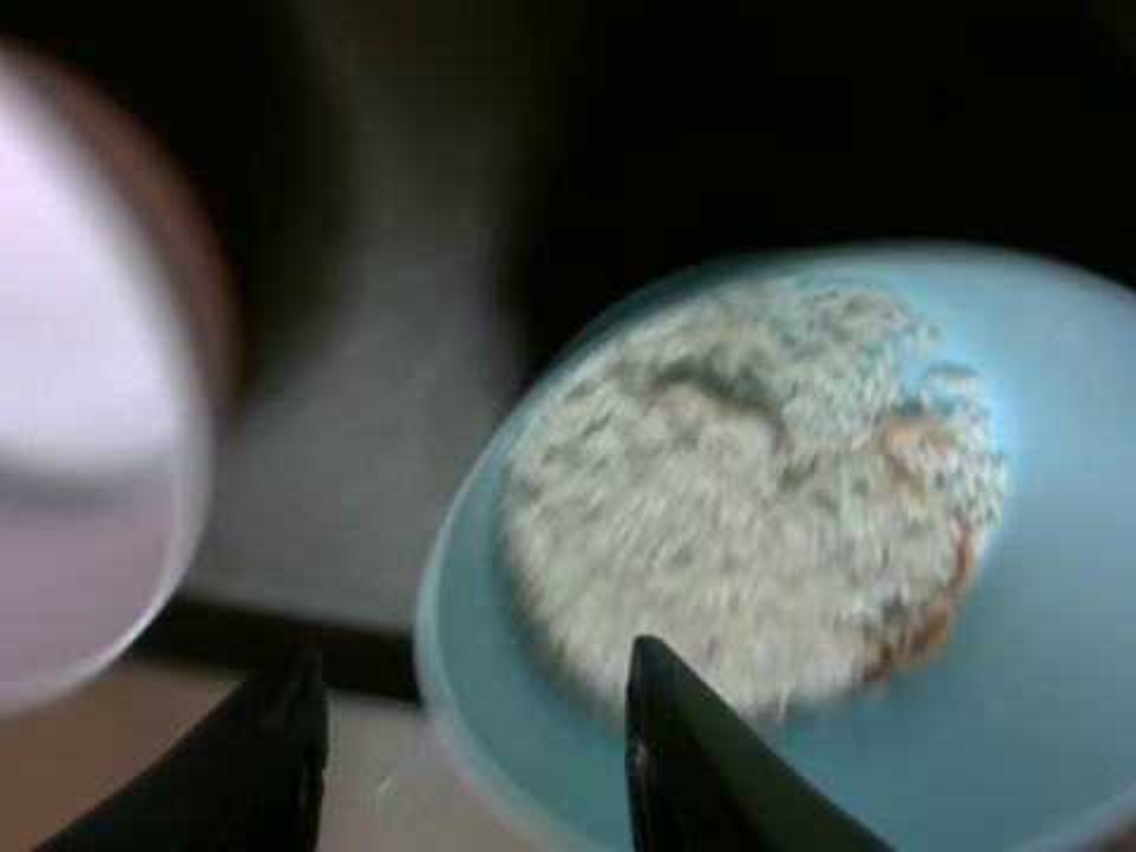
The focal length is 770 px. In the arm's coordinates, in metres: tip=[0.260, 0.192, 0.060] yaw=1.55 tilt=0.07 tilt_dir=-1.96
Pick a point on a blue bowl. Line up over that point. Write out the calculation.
Blue bowl: at (1011, 749)
Going straight down, the gripper lands at: (487, 492)
Offset right in the image ≈ 0.088 m
Offset up in the image ≈ -0.029 m
Image right, in the arm's axes = (cos(yaw), sin(yaw)) = (cos(1.55), sin(1.55)) = (0.021, 1.000)
Image up, in the arm's axes = (-sin(yaw), cos(yaw)) = (-1.000, 0.021)
Move = offset right × image right + offset up × image up = 0.088 × (0.021, 1.000) + (-0.029) × (-1.000, 0.021) = (0.031, 0.087) m
Target = tip + move = (0.260, 0.192) + (0.031, 0.087) = (0.291, 0.279) m
Distance to move = √(0.031² + 0.087²) = 0.092 m
Lined up before moving (within 0.02 m)? 0.092 ≥ 0.02, so no
